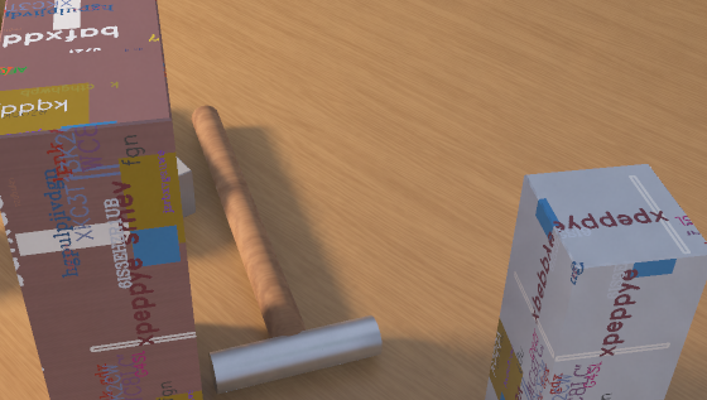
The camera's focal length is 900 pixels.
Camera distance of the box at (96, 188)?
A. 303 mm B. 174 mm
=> A. 303 mm
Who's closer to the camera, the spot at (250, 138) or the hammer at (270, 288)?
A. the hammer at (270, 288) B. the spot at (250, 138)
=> A. the hammer at (270, 288)
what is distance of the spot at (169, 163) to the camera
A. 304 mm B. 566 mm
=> A. 304 mm
